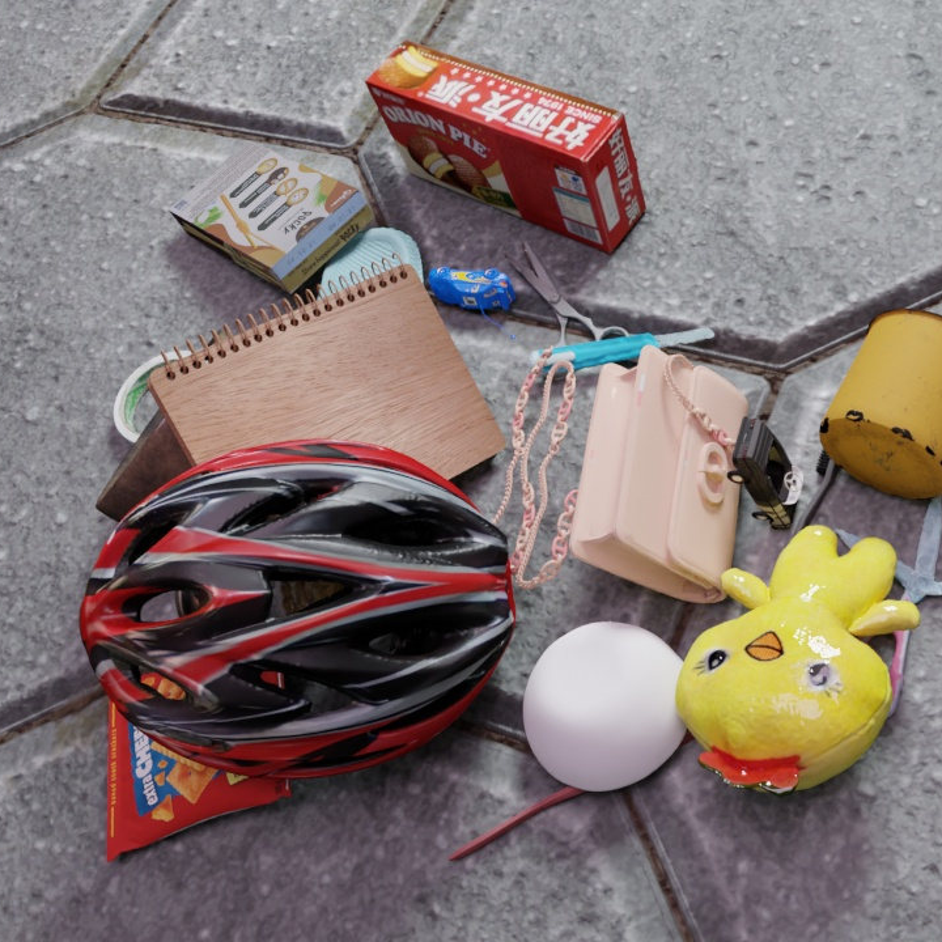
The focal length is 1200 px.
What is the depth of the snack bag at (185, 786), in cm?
83.1
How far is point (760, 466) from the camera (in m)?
0.800
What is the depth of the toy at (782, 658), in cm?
75.1
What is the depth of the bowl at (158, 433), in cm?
90.7
